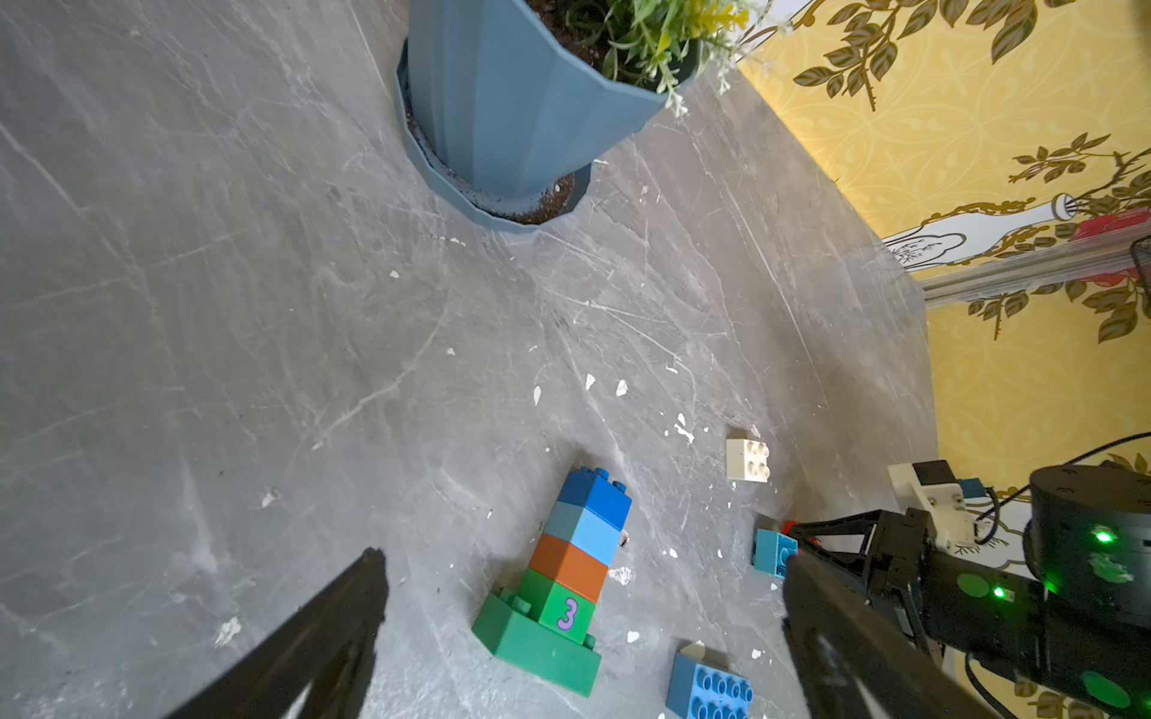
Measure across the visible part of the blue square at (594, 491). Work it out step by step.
Actual span ≈ 4.2 cm
Opposite edges: (566, 478), (630, 508)
Apparent span = √((630 - 566)² + (508 - 478)²) = 71 px
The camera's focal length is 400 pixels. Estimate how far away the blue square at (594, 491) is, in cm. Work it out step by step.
Depth = focal length × actual span / apparent span = 400 × 4.2 / 71 = 23.7 cm
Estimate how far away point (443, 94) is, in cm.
19.0
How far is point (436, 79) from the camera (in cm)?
18.7
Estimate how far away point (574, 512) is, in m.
0.234
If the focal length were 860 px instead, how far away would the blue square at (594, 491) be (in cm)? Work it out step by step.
Depth = focal length × actual span / apparent span = 860 × 4.2 / 71 = 50.9 cm
